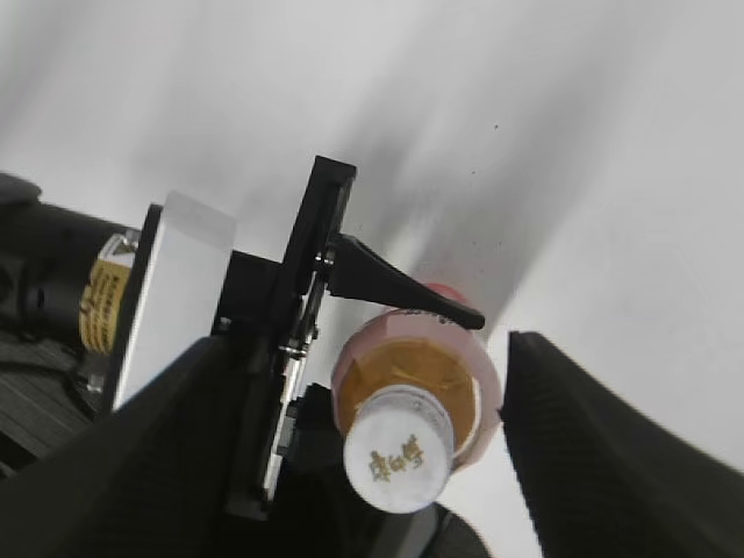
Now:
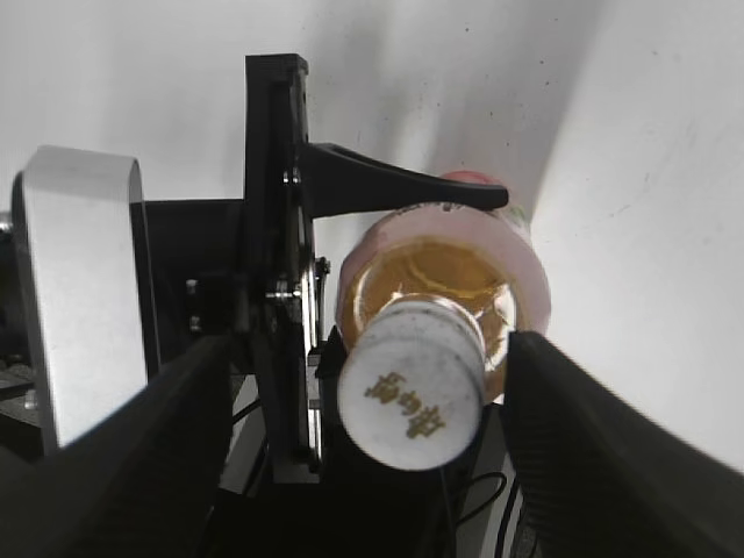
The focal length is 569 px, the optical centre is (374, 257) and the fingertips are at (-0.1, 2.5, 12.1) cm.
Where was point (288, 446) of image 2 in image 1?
[248, 484]
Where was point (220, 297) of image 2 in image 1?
[241, 339]
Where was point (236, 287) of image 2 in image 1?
[259, 335]
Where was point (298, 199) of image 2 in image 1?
[326, 276]
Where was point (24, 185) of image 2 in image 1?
[161, 219]
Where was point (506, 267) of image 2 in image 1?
[477, 378]
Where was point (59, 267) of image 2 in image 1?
[163, 289]
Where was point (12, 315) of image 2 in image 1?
[57, 302]
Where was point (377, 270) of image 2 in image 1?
[381, 354]
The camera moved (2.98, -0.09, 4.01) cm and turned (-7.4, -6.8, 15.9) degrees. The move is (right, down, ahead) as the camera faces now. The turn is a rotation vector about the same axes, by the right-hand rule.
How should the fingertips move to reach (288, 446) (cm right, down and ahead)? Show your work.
In image 1: (248, 484)
Lens distortion: small
Without the rotation = (248, 484) rotated by (7.4, 6.8, -15.9) degrees = (374, 416)
Shift in x = 374 - 288 = 86 px
Pixels from centre = 374 - 374 = 0 px
Depth = (focal length * move right - pixels from centre * move ahead) / shift = (569 * 2.98 - 0 * 4.01) / 86 = (1695.62 - 0) / 86 = 1695.62 / 86 = 19.7 cm
Right of the camera = (x - centre x) * depth / focal length = (288 - 374) * 19.7 / 569 = -3.0 cm
Down from the camera = (y - centre y) * depth / focal length = (446 - 257) * 19.7 / 569 = 6.5 cm
From the fingertips = (right, down, depth) - fingertips = (-3.0, 6.5, 19.7) - (-0.1, 2.5, 12.1) = (-2.9, 4.0, 7.6) cm
If I closed now, would that point be between the fingertips? no
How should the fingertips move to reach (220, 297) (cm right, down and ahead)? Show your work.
In image 1: (241, 339)
Lens distortion: small
Without the rotation = (241, 339) rotated by (7.4, 6.8, -15.9) degrees = (328, 288)
Shift in x = 328 - 220 = 108 px
Pixels from centre = 328 - 374 = -46 px
Depth = (focal length * move right - pixels from centre * move ahead) / shift = (569 * 2.98 - (-46) * 4.01) / 108 = (1695.62 - (-184.46)) / 108 = 1880.08 / 108 = 17.4 cm
Right of the camera = (x - centre x) * depth / focal length = (220 - 374) * 17.4 / 569 = -4.7 cm
Down from the camera = (y - centre y) * depth / focal length = (297 - 257) * 17.4 / 569 = 1.2 cm
From the fingertips = (right, down, depth) - fingertips = (-4.7, 1.2, 17.4) - (-0.1, 2.5, 12.1) = (-4.6, -1.3, 5.3) cm
If I closed now, would that point be between the fingertips? no
